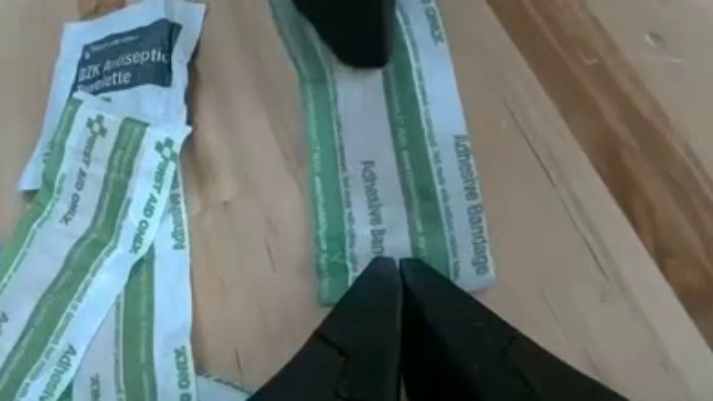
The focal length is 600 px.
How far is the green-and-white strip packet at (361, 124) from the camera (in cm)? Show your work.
Real span ≈ 3.4 cm
Opposite edges: (307, 134), (460, 107)
Apparent span = √((460 − 307)² + (134 − 107)²) = 155 px
Distance from the camera = focal length × real span / apparent span = 600 × 3.4 / 155 = 13.2 cm
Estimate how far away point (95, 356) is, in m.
0.126
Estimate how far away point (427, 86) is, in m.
0.130
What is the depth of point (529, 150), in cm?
11.8
